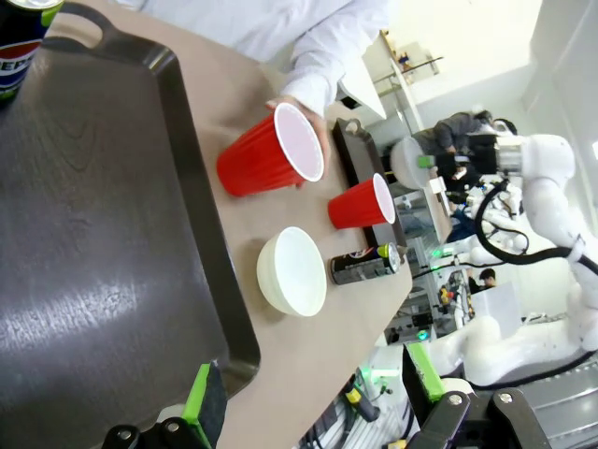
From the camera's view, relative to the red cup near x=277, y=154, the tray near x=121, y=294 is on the left.
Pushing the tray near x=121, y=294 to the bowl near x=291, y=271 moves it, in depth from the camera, farther
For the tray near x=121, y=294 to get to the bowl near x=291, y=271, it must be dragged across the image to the right.
